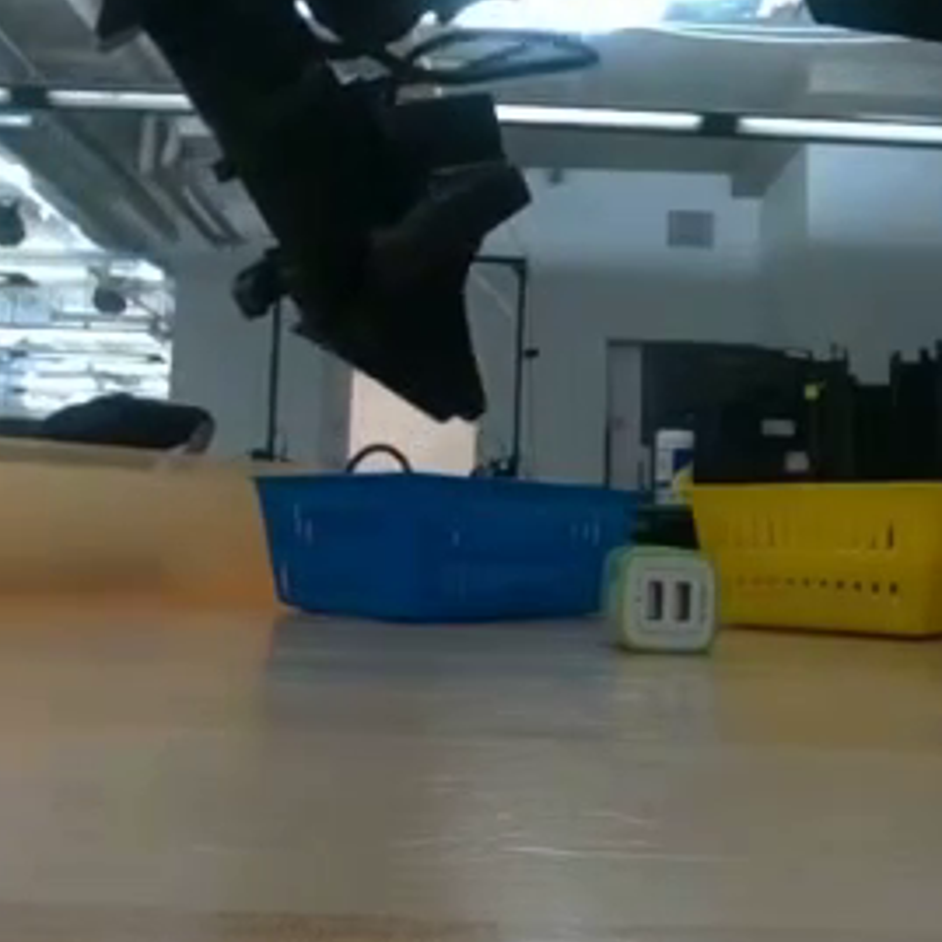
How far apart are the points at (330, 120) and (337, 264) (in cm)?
5.7
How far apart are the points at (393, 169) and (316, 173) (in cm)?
3.6
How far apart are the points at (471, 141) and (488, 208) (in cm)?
8.9
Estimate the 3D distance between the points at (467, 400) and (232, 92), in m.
0.156
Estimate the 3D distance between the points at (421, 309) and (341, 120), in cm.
8.1
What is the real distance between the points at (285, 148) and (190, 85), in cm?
4.5
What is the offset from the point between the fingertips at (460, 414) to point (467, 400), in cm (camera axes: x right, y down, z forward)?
0.4, -0.6, -1.7
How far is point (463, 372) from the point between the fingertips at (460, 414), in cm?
2.8
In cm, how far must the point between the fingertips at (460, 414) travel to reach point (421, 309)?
5.8
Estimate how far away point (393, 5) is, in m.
0.456
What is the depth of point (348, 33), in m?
0.481
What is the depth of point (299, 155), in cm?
44.2
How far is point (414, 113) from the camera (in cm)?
47.1
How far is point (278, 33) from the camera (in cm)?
43.4
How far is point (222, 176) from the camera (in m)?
0.470
